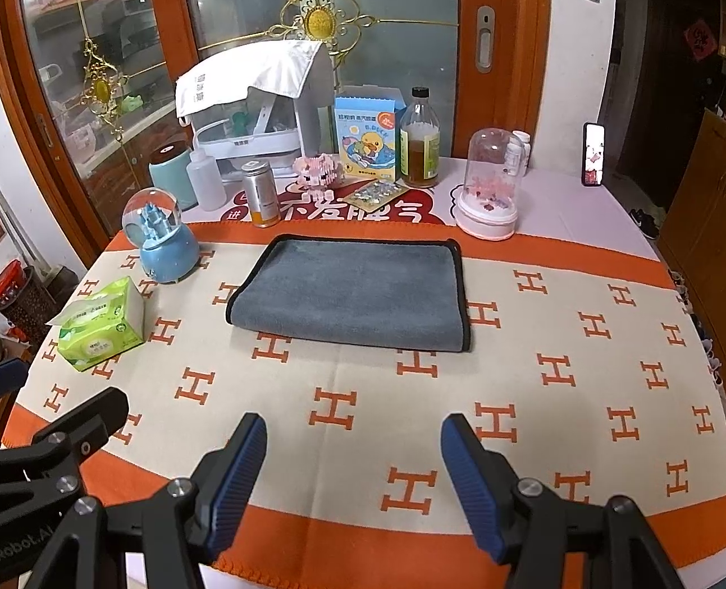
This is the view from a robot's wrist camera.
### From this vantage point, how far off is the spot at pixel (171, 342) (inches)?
16.3 inches

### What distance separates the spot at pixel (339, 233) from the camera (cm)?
55.2 centimetres

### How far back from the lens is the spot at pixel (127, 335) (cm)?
38.7 centimetres

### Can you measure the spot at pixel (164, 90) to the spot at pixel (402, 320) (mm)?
972 millimetres

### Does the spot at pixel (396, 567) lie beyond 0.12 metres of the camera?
yes

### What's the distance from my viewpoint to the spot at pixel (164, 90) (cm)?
76.3 centimetres

